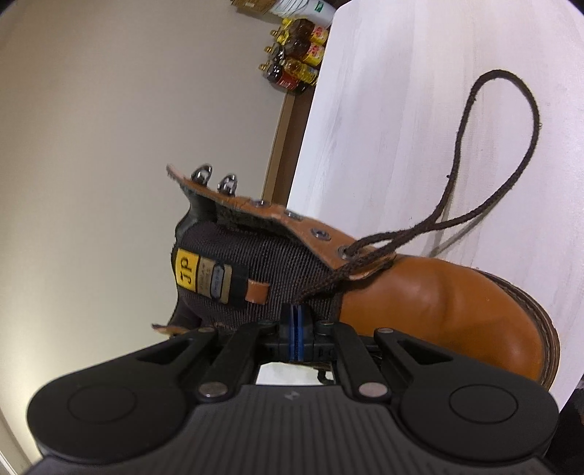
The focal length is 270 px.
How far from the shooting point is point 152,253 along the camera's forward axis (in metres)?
1.569

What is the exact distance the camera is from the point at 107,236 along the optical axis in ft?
4.575

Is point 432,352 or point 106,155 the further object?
point 106,155

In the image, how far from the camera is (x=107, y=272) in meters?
1.431

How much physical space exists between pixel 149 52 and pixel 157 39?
112 mm

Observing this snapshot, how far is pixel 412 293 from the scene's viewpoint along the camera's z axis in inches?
5.60

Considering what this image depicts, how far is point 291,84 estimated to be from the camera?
1626mm

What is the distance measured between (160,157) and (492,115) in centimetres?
168.7

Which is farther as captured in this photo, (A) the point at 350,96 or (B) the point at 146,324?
(B) the point at 146,324

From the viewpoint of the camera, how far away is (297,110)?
1.747 m

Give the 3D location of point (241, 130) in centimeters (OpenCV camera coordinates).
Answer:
(-34.6, -76.1, 168.3)

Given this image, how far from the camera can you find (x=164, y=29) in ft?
3.951

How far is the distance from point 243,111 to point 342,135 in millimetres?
1599

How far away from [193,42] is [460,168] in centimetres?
189.7

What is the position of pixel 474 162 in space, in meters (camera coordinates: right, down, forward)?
(0.140, -0.063, 0.168)

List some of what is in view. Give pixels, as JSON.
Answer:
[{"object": "tongue", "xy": [263, 267]}, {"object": "boot", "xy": [438, 303]}]

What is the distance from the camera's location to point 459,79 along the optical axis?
0.570ft
